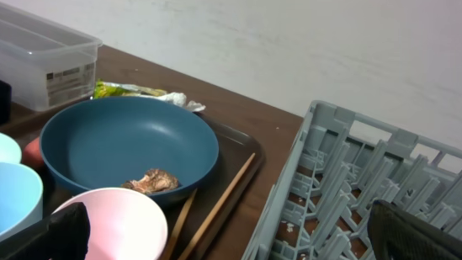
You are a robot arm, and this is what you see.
The pinkish cup @ (124, 228) is fixed. To meet it, should the rack @ (367, 186) go farther from the camera or closer to the camera? Reply with one of those two words.
Closer
Measured against the rack @ (367, 186), does the pinkish cup @ (124, 228) sit left or right in the frame?
Left
Considering only vertical motion in the image, which direction moves the gripper toward the pinkish cup @ (124, 228)?
Down
